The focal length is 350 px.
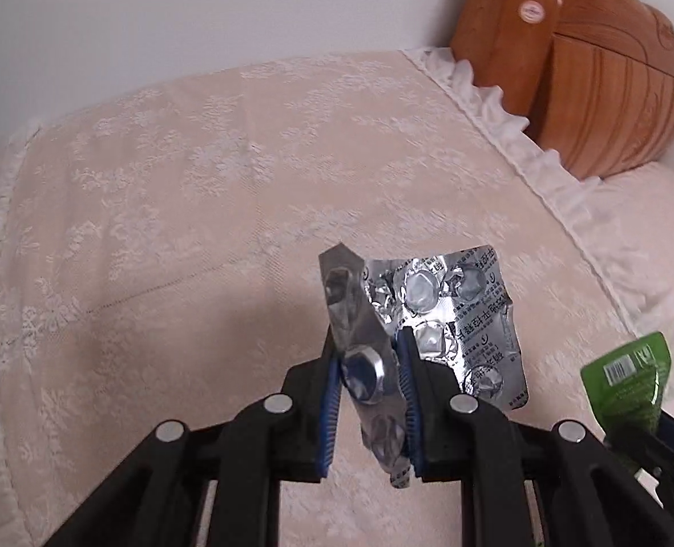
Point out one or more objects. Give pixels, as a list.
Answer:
- pale lace bedspread (175, 181)

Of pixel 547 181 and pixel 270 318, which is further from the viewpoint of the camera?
pixel 547 181

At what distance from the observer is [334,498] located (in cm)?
18.3

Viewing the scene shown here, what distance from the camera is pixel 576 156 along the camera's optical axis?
61.2 cm

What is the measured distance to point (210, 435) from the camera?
7.4 cm

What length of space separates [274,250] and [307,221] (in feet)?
0.126

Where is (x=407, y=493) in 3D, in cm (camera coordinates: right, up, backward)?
(4.1, -13.9, -18.6)

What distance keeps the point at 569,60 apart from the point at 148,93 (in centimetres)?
65.5

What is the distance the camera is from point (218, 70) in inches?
15.24

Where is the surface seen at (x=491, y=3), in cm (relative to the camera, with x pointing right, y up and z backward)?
(20.3, 37.1, -34.2)

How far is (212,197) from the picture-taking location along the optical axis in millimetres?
287

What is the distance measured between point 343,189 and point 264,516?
28.2 cm

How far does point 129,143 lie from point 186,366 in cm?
25.0

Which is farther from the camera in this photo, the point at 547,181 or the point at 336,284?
the point at 547,181

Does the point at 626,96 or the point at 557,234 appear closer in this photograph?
the point at 557,234

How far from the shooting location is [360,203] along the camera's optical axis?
0.300 metres

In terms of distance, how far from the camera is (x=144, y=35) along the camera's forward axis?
301 millimetres

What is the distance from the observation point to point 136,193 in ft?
0.921
